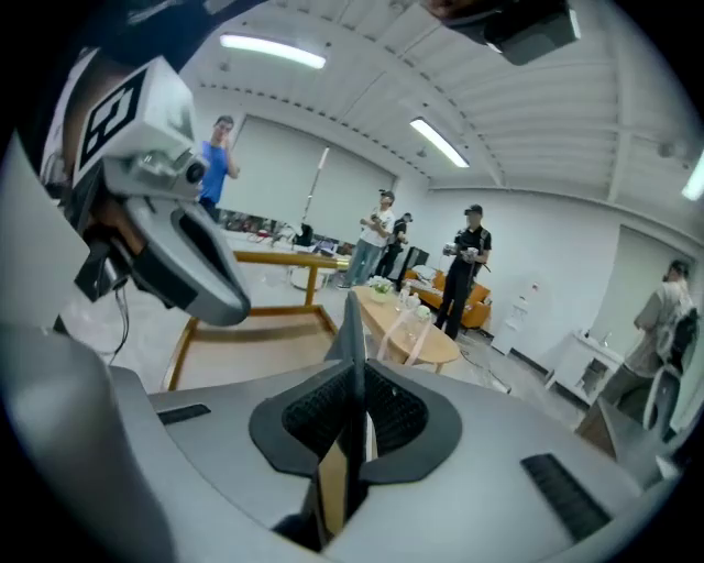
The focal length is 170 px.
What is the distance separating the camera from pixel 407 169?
3384 millimetres

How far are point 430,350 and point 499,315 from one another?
2451 mm

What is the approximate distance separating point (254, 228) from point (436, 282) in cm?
385.0

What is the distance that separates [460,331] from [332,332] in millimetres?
2649

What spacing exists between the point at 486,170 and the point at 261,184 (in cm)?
423.6

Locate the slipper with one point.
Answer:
(353, 329)

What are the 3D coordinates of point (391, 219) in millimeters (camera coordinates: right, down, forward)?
(435, -874, 2248)

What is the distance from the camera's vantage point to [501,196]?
2342 mm

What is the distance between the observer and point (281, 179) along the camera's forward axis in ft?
9.058

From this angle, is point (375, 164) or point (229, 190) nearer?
point (229, 190)

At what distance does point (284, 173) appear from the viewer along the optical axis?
8.956 ft

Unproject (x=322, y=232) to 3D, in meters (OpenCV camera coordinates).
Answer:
(-0.800, -1.045, 3.445)

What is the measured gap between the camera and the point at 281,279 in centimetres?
229.1

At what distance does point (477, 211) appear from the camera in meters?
1.403

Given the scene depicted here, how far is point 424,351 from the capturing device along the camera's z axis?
0.774m

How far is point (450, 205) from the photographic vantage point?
3.330 metres

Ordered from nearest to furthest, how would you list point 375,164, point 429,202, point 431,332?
point 431,332 < point 375,164 < point 429,202

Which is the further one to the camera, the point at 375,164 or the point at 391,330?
the point at 375,164
